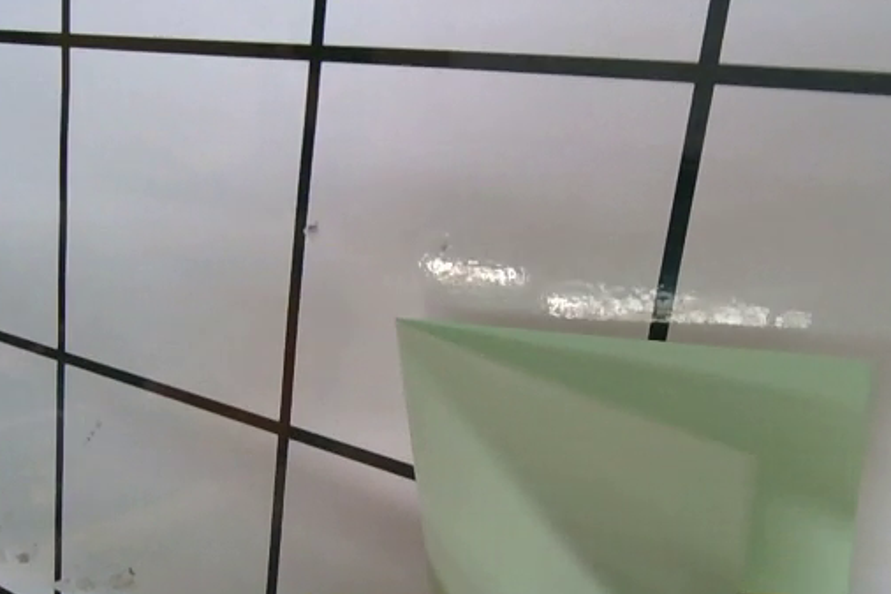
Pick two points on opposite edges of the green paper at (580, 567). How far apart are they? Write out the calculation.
True size ≈ 9.9 cm
Endpoints: (428, 555), (846, 590)
Apparent size = √((846 - 428)² + (590 - 555)²) = 419 px
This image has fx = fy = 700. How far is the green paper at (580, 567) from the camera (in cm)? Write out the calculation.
Depth = focal length · true size / apparent size = 700 · 9.9 / 419 = 16.5 cm
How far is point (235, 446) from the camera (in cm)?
20.4
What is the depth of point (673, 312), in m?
0.15
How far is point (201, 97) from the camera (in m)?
0.19
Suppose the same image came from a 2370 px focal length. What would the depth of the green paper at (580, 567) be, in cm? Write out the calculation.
Depth = focal length · true size / apparent size = 2370 · 9.9 / 419 = 56.0 cm
